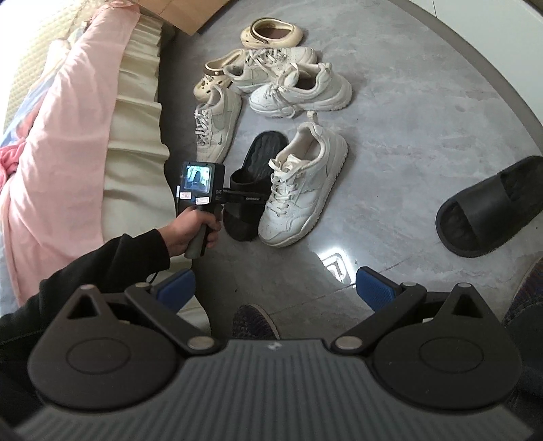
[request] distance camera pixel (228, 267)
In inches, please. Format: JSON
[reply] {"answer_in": 27.2}
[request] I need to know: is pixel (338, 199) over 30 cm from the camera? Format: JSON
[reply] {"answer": true}
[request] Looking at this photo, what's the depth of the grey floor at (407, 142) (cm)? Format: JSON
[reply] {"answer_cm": 46.5}
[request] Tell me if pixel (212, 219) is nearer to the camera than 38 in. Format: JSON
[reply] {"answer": true}
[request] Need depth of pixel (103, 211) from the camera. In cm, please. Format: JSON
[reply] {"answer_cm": 50.2}
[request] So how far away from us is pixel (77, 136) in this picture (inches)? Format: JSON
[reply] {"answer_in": 19.9}
